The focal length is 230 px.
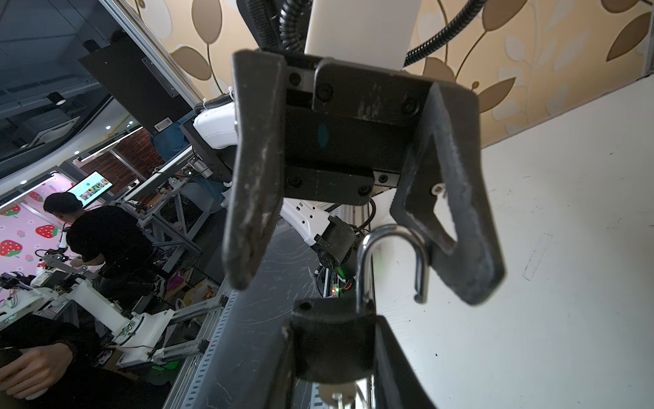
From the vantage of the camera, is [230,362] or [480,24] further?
[230,362]

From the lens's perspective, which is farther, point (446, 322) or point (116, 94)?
point (116, 94)

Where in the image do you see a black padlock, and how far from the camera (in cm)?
[329,329], 8.0 cm

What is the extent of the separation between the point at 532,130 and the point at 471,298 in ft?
2.25

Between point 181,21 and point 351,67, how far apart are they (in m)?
0.69

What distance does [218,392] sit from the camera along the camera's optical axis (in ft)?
1.70

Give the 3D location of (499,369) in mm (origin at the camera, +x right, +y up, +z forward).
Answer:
(221, -215, 307)

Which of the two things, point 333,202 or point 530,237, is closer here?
point 333,202

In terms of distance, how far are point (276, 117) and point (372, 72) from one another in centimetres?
5.0

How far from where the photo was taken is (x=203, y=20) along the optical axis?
0.55 m

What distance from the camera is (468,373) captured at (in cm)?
32.1

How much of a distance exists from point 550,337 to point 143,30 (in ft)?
3.19

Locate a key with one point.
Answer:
[336,395]

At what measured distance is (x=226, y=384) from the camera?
51.9 centimetres

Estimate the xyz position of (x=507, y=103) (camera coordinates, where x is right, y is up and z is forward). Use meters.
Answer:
(0.456, 0.235, 0.606)

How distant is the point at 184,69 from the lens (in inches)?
24.20

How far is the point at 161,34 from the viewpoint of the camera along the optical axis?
0.57 meters

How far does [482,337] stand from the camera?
340 millimetres

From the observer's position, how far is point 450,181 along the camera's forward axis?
0.08 metres
